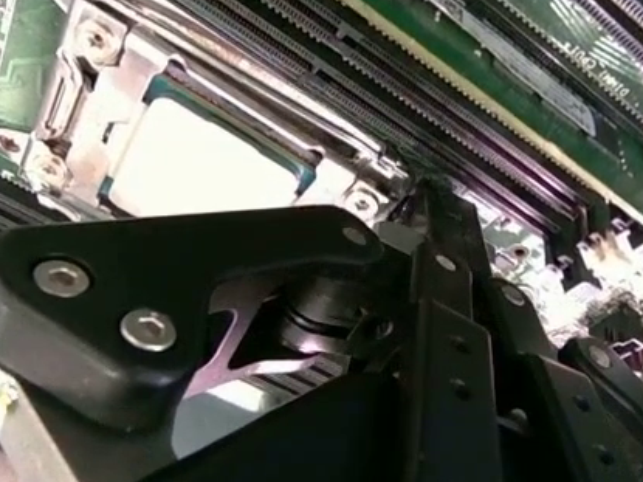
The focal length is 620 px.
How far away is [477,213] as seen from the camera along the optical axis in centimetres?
14.9

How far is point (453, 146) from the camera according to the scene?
0.14m

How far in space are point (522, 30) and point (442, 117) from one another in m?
0.03

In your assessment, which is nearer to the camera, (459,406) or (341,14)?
(459,406)

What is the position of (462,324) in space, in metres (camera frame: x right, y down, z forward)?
(0.023, 0.014, 0.098)

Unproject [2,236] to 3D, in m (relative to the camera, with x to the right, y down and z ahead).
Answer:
(-0.040, -0.001, 0.082)

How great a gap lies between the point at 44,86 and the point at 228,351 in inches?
3.68

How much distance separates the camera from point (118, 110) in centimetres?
15.0

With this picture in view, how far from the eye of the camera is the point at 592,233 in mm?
138

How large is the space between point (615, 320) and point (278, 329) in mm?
110

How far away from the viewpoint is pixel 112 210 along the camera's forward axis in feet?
0.58

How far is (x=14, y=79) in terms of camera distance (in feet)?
0.52

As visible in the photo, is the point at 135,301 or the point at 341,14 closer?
the point at 135,301

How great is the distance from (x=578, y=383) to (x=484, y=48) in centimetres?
5.9

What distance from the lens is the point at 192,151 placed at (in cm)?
15.2

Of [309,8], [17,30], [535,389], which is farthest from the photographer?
[17,30]

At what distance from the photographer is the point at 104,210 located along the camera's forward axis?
0.18m

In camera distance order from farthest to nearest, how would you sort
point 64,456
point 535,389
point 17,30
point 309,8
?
point 17,30, point 309,8, point 535,389, point 64,456

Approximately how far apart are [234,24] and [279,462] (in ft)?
0.31

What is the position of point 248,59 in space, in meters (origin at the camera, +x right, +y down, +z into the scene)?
(-0.015, -0.039, 0.136)

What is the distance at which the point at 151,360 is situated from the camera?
74 millimetres

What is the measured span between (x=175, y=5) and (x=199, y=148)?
33 mm

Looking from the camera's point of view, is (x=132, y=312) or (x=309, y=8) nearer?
(x=132, y=312)
